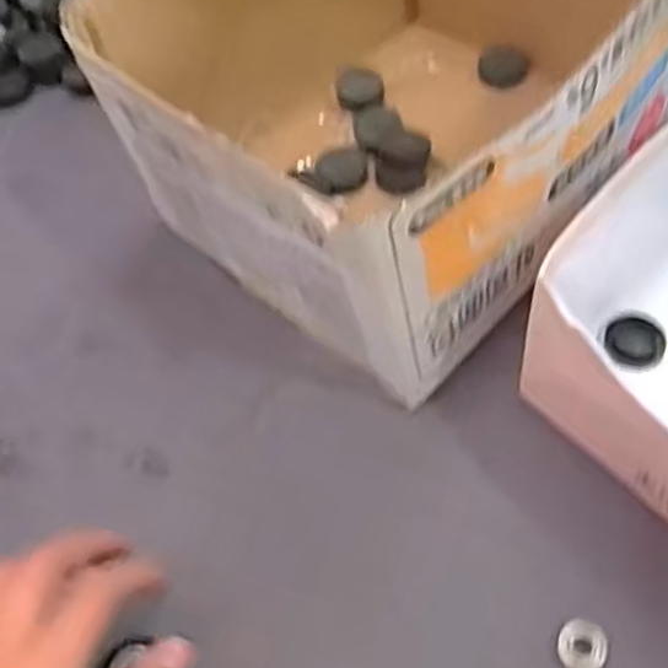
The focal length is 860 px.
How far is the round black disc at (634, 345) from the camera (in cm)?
47.1
